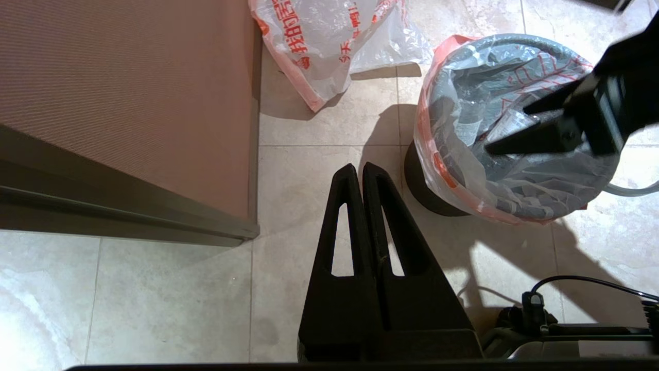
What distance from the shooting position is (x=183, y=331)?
0.65 meters

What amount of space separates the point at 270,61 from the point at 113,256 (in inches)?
20.97

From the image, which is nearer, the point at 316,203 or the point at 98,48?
the point at 98,48

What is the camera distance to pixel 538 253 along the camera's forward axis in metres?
0.69

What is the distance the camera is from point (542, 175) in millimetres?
447

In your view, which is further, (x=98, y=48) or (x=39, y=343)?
(x=39, y=343)

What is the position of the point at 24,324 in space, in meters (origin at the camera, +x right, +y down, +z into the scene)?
(-0.583, 0.266, 0.655)

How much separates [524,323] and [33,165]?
54.5 cm

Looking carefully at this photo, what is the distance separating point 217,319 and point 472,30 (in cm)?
83.6

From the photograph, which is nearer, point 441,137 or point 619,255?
point 441,137

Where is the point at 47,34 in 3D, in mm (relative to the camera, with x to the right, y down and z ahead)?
(-129, -70, 156)

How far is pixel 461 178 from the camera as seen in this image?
39.8 centimetres

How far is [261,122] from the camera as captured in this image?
74.7cm

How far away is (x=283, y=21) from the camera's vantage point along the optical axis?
519mm

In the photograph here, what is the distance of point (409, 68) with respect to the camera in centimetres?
79.3

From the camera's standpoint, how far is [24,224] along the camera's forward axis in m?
0.19

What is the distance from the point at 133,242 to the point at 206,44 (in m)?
0.48
